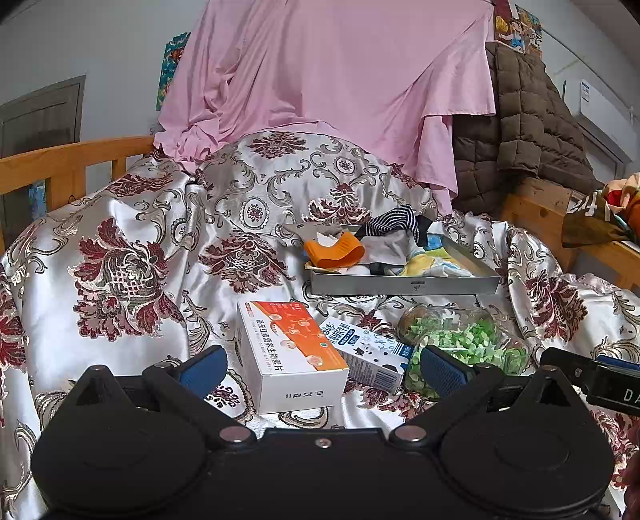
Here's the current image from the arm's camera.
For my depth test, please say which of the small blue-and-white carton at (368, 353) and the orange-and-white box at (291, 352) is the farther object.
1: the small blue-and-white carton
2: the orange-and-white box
1: the small blue-and-white carton
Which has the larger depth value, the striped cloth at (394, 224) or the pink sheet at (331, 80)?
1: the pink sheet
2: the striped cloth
1: the pink sheet
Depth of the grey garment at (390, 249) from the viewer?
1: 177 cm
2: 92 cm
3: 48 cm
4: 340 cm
3: 48 cm
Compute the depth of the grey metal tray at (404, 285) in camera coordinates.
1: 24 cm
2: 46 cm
2: 46 cm
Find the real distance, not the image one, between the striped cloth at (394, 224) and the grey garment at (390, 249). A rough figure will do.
5 cm
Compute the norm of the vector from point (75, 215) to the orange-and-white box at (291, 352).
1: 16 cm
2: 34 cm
2: 34 cm
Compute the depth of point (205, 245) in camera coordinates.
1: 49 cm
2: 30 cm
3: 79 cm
1: 49 cm
